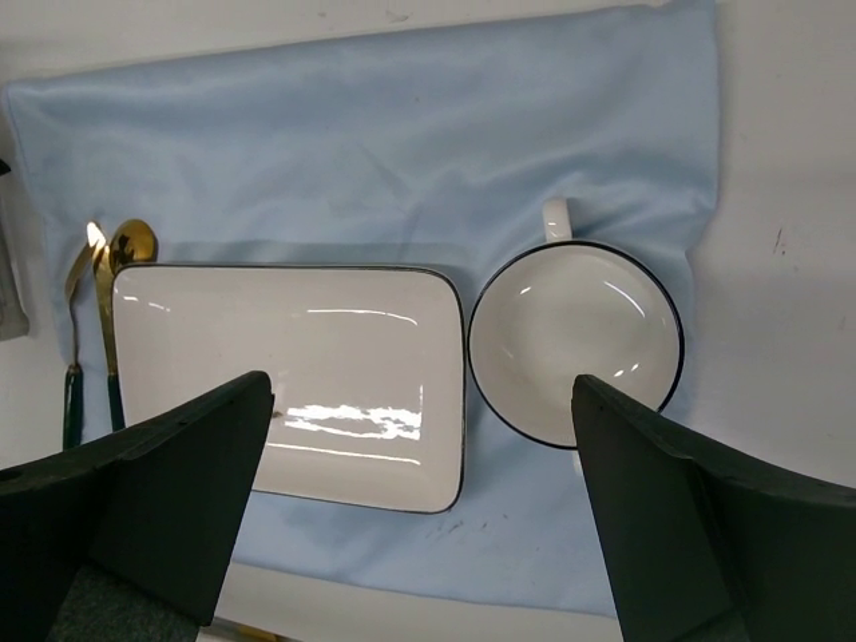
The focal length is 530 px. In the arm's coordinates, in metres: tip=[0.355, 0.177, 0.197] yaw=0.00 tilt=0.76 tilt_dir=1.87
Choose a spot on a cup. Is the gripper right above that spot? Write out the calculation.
Cup: pixel (571, 308)
Going straight down, the gripper lands at: (506, 313)
Gap right in the picture ≈ 0.034 m
Gap up in the picture ≈ 0.001 m
Picture right, in the arm's axes = (cos(yaw), sin(yaw)) = (cos(0.00), sin(0.00)) = (1.000, 0.000)
Picture up, in the arm's axes = (-sin(yaw), cos(yaw)) = (0.000, 1.000)
Move = gap right × picture right + gap up × picture up = 0.034 × (1.000, 0.000) + 0.001 × (0.000, 1.000) = (0.034, 0.001) m
New position = tip + move = (0.355, 0.177) + (0.034, 0.001) = (0.389, 0.178) m
Length of the move = √(0.034² + 0.001²) = 0.034 m
Lined up (within 0.02 m)? 0.034 ≥ 0.02, so no
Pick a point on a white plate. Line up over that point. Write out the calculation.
White plate: pixel (357, 347)
Going straight down, the gripper lands at: (506, 313)
Gap right in the picture ≈ -0.095 m
Gap up in the picture ≈ -0.027 m
Picture right, in the arm's axes = (cos(yaw), sin(yaw)) = (cos(0.00), sin(0.00)) = (1.000, 0.000)
Picture up, in the arm's axes = (-sin(yaw), cos(yaw)) = (0.000, 1.000)
Move = gap right × picture right + gap up × picture up = -0.095 × (1.000, 0.000) + (-0.027) × (0.000, 1.000) = (-0.095, -0.027) m
New position = tip + move = (0.355, 0.177) + (-0.095, -0.027) = (0.260, 0.150) m
Length of the move = √((-0.095)² + (-0.027)²) = 0.099 m
Lined up before the move (within 0.02 m)? 0.099 ≥ 0.02, so no
